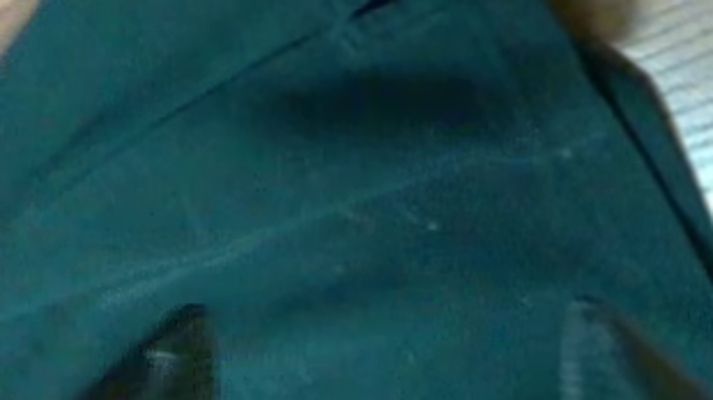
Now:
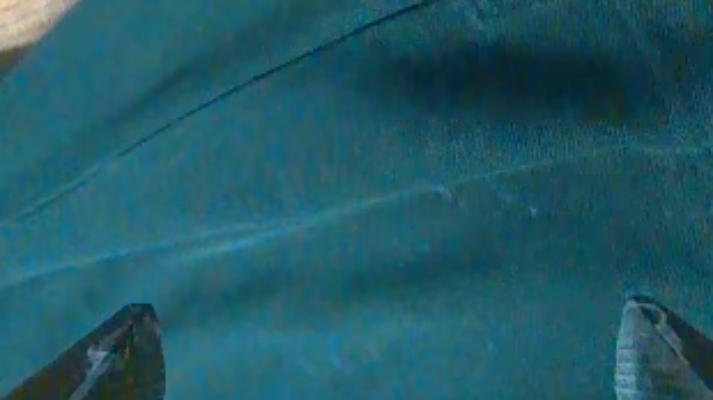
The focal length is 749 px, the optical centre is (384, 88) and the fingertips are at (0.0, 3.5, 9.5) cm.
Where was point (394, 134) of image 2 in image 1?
[285, 163]
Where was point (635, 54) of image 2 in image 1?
[491, 71]
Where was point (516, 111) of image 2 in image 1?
[389, 133]
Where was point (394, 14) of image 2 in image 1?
[278, 51]
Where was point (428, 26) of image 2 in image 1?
[309, 60]
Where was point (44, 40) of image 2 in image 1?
out of view
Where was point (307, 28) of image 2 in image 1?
[202, 70]
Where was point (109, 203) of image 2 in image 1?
[41, 251]
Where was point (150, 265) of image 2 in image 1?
[87, 308]
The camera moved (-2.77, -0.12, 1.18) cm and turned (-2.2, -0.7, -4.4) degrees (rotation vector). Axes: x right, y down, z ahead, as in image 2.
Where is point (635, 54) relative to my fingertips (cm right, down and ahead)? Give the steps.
Same point in image 1: (491, 71)
Lens distortion: small
Corrected for the turn = (491, 71) rotated by (2.2, 0.7, 4.4) degrees = (503, 51)
Disparity in x = 503 - 635 = -132 px
Pixels from centre = 503 - 384 = 119 px
Depth = (focal length * move right - pixels from centre * move ahead) / disparity = (749 * (-2.77) - 119 * 1.18) / (-132) = (-2074.73 - 140.42) / (-132) = -2215.15 / (-132) = 16.8 cm
Right of the camera = (x - centre x) * depth / focal length = (635 - 384) * 16.8 / 749 = 5.6 cm
Down from the camera = (y - centre y) * depth / focal length = (54 - 88) * 16.8 / 749 = -0.8 cm
From the fingertips = (right, down, depth) - fingertips = (5.6, -0.8, 16.8) - (0.0, 3.5, 9.5) = (5.6, -4.3, 7.3) cm
Between the fingers? no
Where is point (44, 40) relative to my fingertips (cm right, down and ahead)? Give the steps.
Same point in image 1: out of view, so can't triangulate
Estimated depth ~ 26.2 cm
Right of the camera = (x - centre x) * depth / focal length = (44 - 384) * 26.2 / 749 = -11.9 cm
Down from the camera = (y - centre y) * depth / focal length = (40 - 88) * 26.2 / 749 = -1.7 cm
From the fingertips = (right, down, depth) - fingertips = (-11.9, -1.7, 26.2) - (0.0, 3.5, 9.5) = (-11.9, -5.2, 16.7) cm
Between the fingers? no
